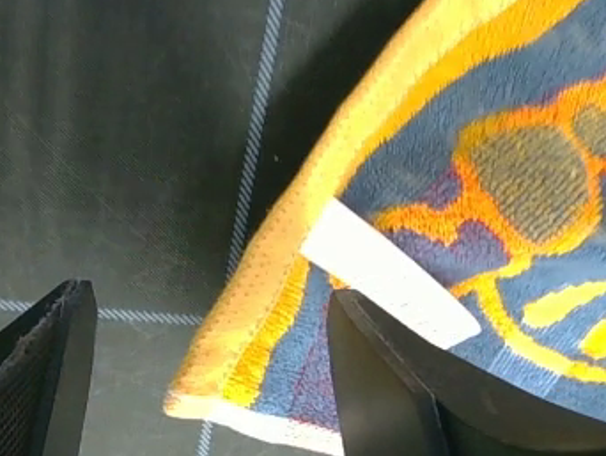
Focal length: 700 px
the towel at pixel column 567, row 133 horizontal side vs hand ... right
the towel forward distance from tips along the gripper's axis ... 4.2cm
